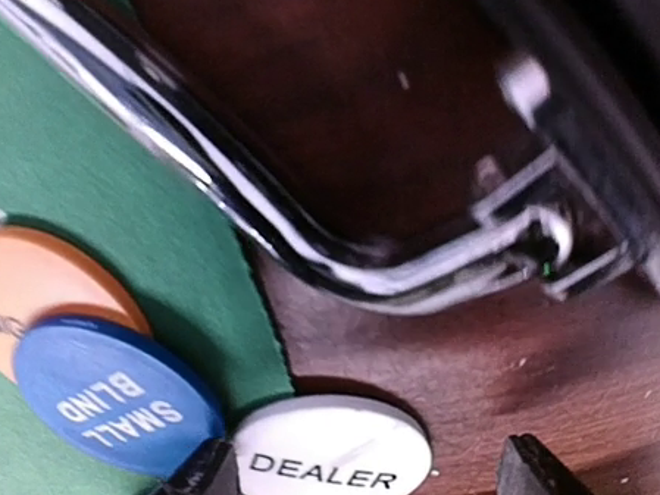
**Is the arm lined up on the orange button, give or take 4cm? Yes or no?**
No.

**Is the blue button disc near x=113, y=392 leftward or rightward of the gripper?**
Left.

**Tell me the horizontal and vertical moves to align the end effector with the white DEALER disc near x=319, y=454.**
Left 1.0cm; up 0.6cm.

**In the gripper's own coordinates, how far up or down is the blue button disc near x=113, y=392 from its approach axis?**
Up 1.7cm.

